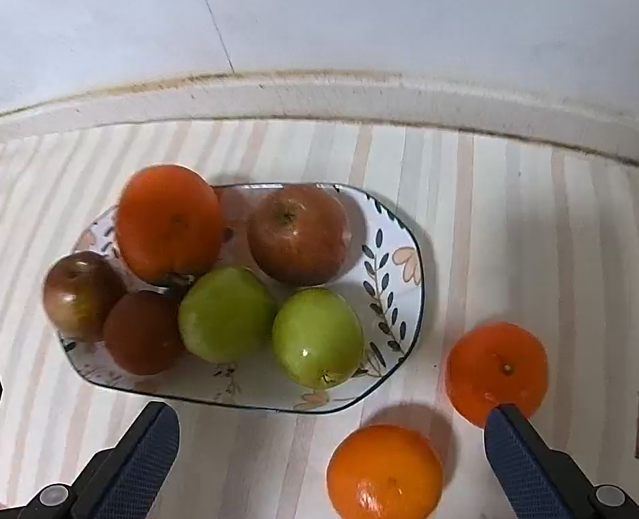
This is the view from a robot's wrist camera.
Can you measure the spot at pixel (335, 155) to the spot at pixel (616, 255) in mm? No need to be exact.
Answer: 243 millimeters
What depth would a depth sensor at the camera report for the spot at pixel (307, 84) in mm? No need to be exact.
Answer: 335 millimeters
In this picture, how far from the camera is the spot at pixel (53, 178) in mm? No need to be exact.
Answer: 400 millimeters
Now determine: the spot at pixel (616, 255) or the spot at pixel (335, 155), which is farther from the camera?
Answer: the spot at pixel (335, 155)
